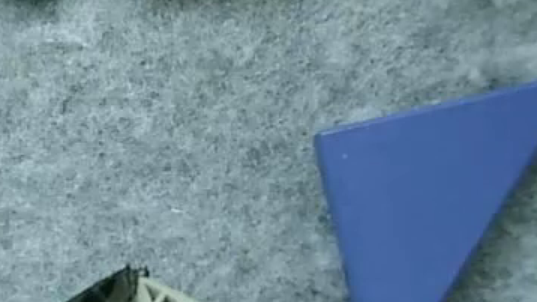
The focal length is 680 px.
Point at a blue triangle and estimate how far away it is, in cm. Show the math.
Pixel: (419, 181)
Edge pixels: (322, 132), (482, 233)
Apparent size = sqrt((482 - 322)^2 + (233 - 132)^2) = 189 px
Physical size ≈ 3.2 cm
Distance from the camera = focal length * physical size / apparent size = 680 * 3.2 / 189 = 11.5 cm
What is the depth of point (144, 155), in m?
0.136
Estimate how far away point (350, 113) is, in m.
0.130
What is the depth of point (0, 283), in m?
0.139
